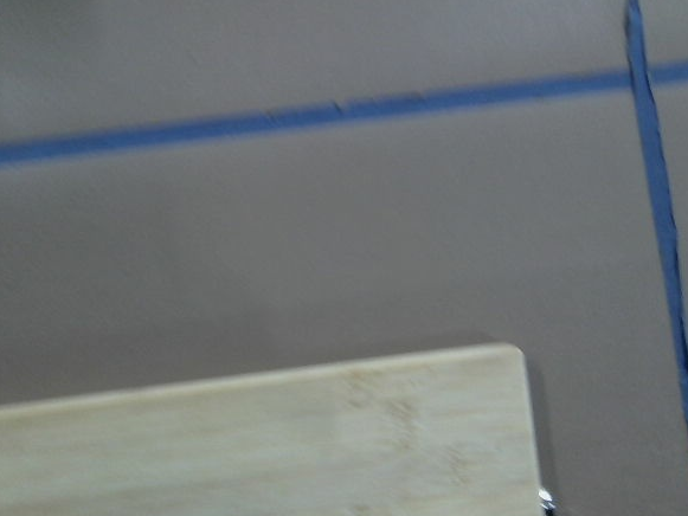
How far away does the surface at [521, 70] sit from the point where this was shot? 25 centimetres.
Tell me the distance between the surface at [625, 66] and the surface at [418, 232]. 12 centimetres.
How far is the surface at [477, 127] to the surface at [280, 410]? 15 centimetres.
What's the depth of the surface at [120, 69] in this frame? 24 centimetres.
how far between the surface at [120, 69] and the surface at [521, 70] 18 centimetres.
Estimate how far from the lens the surface at [641, 509] is. 24 centimetres.
Give me the range from the camera to the surface at [280, 410]. 22 centimetres.
How far is the surface at [477, 127] from me, looking through this camera? 25 centimetres.
